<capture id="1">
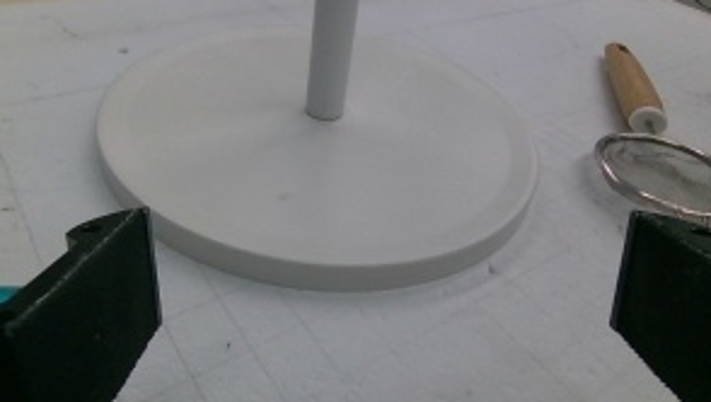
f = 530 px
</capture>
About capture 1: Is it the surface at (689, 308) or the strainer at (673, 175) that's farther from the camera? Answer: I'd go with the strainer at (673, 175).
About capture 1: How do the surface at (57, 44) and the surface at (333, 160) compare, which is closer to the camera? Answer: Closer: the surface at (333, 160)
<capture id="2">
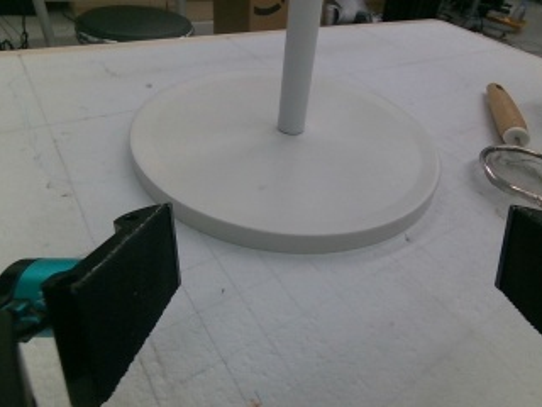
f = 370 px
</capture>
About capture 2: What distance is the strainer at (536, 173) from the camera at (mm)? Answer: 265 millimetres.
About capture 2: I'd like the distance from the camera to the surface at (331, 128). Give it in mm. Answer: Roughly 268 millimetres.
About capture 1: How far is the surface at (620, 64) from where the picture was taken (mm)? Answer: Close to 354 millimetres.
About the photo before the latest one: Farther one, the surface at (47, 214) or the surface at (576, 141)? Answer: The surface at (576, 141), it's more distant.
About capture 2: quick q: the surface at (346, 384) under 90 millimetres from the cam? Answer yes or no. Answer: No
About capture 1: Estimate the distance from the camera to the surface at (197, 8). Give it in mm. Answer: Approximately 371 millimetres.
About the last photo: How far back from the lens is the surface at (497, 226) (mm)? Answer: The camera is 217 millimetres from the surface at (497, 226).
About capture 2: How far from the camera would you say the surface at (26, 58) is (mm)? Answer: It's 338 millimetres away.
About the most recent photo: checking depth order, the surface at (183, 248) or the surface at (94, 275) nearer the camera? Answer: The surface at (94, 275) is closer to the camera.
